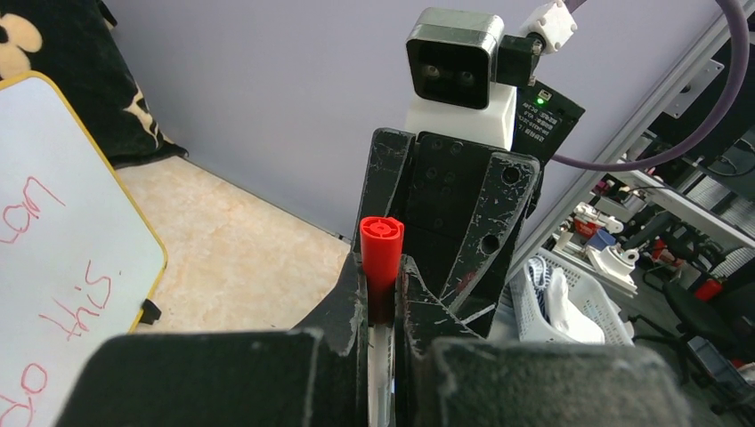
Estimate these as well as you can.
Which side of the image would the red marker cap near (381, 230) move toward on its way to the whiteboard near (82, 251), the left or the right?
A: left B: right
A

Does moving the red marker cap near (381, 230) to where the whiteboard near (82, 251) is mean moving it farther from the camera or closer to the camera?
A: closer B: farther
B

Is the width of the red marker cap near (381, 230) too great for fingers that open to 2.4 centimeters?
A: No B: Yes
A

